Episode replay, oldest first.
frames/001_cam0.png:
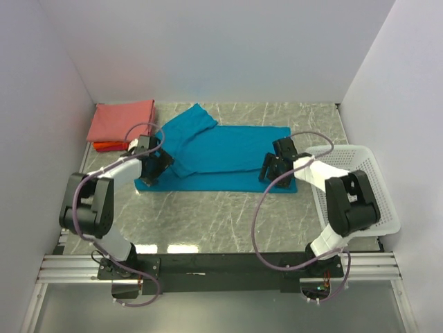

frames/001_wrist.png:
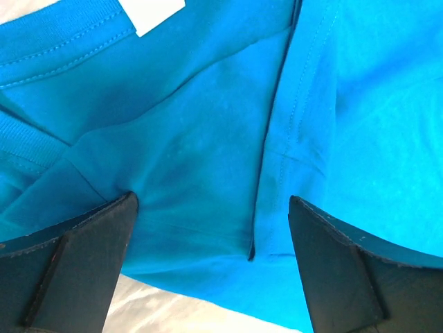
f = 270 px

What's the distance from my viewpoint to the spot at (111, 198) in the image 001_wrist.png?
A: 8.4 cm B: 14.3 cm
B
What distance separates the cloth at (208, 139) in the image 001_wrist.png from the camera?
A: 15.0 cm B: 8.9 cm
A
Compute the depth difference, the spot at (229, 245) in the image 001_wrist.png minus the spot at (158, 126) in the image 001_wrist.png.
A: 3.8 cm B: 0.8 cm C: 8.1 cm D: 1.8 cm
A
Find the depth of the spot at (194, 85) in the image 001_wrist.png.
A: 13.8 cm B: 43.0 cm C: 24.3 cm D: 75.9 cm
A
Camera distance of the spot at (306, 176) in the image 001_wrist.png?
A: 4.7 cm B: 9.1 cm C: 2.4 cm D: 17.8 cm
D
